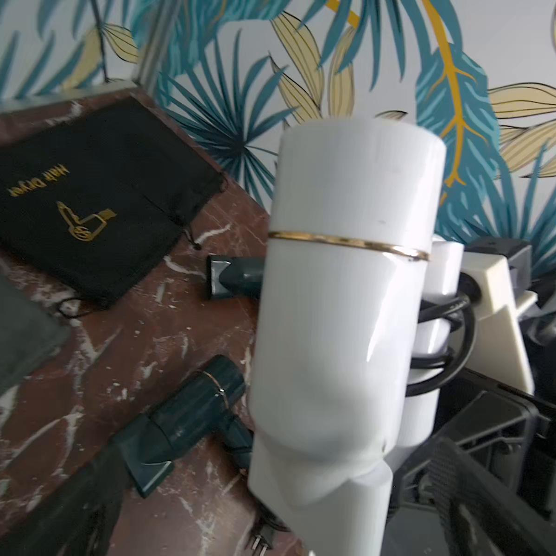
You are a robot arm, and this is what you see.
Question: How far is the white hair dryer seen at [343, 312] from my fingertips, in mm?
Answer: 45

